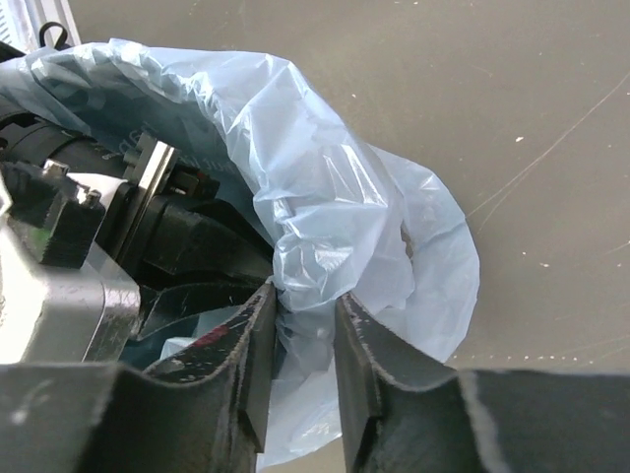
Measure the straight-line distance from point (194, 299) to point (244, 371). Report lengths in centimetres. 9.8 cm
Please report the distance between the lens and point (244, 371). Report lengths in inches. 2.8 in
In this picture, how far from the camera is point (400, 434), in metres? 0.054 m
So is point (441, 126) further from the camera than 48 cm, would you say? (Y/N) N
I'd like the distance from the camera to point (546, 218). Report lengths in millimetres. 332 mm
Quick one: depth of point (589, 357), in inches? 12.4 in
